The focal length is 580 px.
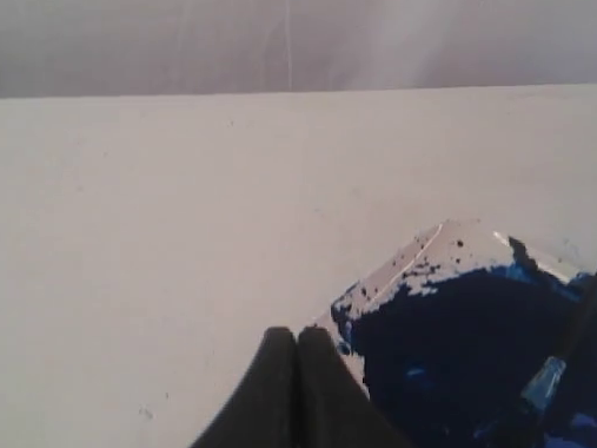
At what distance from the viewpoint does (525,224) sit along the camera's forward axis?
1.625 feet

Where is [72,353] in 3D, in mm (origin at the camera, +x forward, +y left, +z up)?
(364, 142, -81)

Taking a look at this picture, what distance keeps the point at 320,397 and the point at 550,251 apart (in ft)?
1.396

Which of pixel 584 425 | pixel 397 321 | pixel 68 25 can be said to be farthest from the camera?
pixel 68 25

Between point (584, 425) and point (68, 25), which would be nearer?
point (584, 425)

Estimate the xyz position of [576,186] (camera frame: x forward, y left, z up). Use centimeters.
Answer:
(54.5, -25.7, 3.4)

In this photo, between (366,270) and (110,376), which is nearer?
(110,376)

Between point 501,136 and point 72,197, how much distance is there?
0.429m

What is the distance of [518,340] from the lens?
381mm

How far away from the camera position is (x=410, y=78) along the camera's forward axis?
0.737 m

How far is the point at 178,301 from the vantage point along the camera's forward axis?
0.404 meters

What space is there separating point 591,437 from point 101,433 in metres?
0.267

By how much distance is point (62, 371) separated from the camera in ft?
1.157

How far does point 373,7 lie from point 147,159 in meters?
0.324

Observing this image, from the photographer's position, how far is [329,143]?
0.589m

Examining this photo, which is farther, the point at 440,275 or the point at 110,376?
the point at 440,275

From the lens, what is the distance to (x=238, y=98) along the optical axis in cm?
66.2

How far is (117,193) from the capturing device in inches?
19.93

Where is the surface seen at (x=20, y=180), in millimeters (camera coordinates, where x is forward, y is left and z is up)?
(518, 249, 38)

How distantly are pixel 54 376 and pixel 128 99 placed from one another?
38.1cm

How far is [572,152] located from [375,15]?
10.59 inches

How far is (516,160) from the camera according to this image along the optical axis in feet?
1.893

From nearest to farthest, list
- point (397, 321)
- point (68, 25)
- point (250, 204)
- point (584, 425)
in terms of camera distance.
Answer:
1. point (584, 425)
2. point (397, 321)
3. point (250, 204)
4. point (68, 25)
